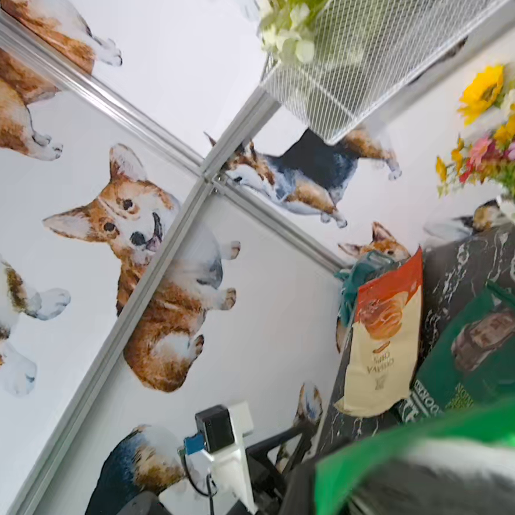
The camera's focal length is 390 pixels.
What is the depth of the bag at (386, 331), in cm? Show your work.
True span ~ 29.0 cm
Edges: (369, 416), (399, 267)
Apparent span = sqrt((399 - 369)**2 + (416 - 267)**2) = 152 px
Distance from the camera = focal length * true span / apparent span = 390 * 29.0 / 152 = 74.4 cm
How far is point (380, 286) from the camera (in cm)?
83.5
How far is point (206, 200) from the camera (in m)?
0.823
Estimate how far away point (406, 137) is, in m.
0.625
